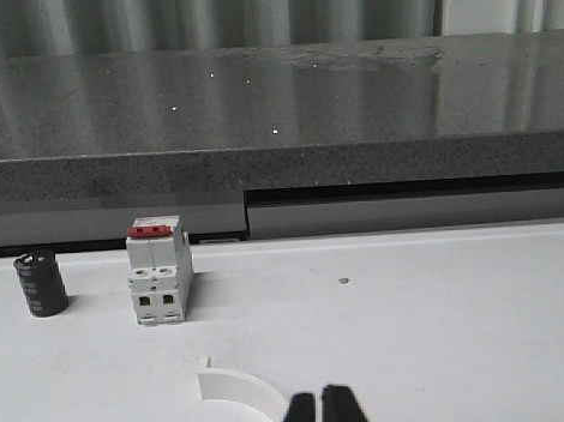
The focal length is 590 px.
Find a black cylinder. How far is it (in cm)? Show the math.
Location: (37, 270)
Edge pixels: (32, 252), (51, 314)
Size in pixels = √((51 - 32)² + (314 - 252)²) = 65 px
True size ≈ 5.1 cm
Depth = focal length × true size / size in pixels = 590 × 5.1 / 65 = 46.3 cm
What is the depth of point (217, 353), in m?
0.428
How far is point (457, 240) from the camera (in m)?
0.569
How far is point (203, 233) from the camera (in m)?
0.580
